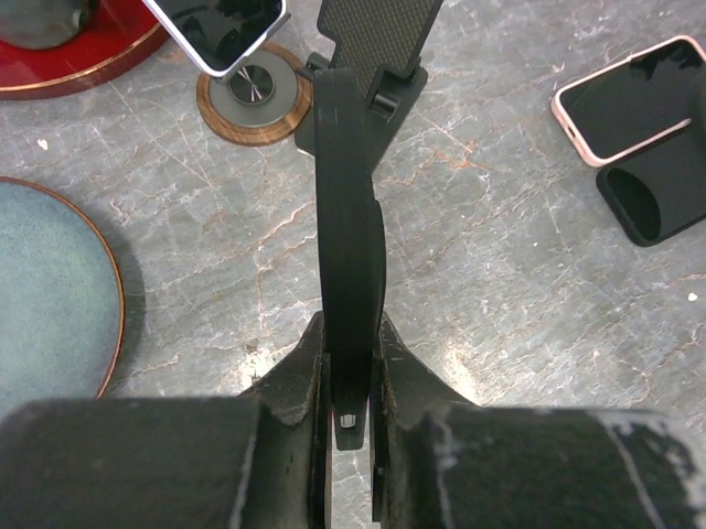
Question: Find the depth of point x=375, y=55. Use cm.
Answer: About 27.1 cm.

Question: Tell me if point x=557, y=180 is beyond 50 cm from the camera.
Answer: No.

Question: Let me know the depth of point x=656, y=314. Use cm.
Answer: About 34.4 cm.

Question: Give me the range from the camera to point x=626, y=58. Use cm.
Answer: About 38.6 cm.

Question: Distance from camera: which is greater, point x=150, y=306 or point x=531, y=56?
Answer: Point x=531, y=56.

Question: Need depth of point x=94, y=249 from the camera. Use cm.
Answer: About 30.3 cm.

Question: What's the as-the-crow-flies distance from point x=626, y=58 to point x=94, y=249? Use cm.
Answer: About 47.0 cm.

